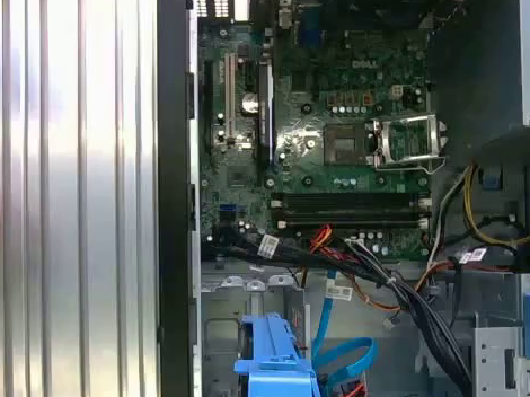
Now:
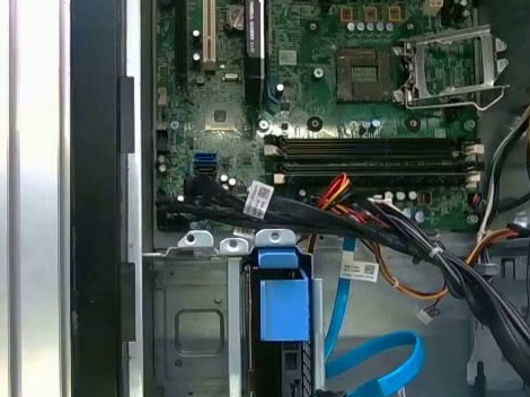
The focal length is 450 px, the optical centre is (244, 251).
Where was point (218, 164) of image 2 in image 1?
[236, 212]
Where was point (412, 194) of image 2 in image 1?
[379, 234]
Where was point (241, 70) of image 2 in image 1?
[254, 142]
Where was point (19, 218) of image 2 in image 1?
[87, 250]
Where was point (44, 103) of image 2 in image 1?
[105, 163]
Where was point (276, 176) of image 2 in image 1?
[280, 222]
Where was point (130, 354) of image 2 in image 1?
[194, 352]
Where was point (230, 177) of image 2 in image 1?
[246, 222]
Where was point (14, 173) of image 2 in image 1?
[82, 216]
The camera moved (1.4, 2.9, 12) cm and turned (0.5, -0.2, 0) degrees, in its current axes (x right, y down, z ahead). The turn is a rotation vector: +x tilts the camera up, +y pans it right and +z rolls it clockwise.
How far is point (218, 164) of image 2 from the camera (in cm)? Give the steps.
Match in image 1: (236, 212)
Lens distortion: small
Corrected for the turn = (236, 212) rotated by (-0.5, 0.2, 0) degrees = (238, 216)
Shift in y = 216 − 164 = 52 px
Pixels from centre = 216 − 251 = -35 px
Depth = (focal length × move down − pixels from centre × move ahead) ÷ shift = (450 × 2.9 − (-35) × 12) ÷ 52 = (1305 − (-420)) ÷ 52 = 1725 ÷ 52 = 33.2 cm
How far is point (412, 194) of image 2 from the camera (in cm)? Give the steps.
Match in image 1: (379, 234)
Lens distortion: small
Corrected for the turn = (379, 234) rotated by (-0.5, 0.2, 0) degrees = (381, 238)
Shift in y = 238 − 194 = 44 px
Pixels from centre = 238 − 251 = -13 px
Depth = (focal length × move down − pixels from centre × move ahead) ÷ shift = (450 × 2.9 − (-13) × 12) ÷ 44 = (1305 − (-156)) ÷ 44 = 1461 ÷ 44 = 33.2 cm
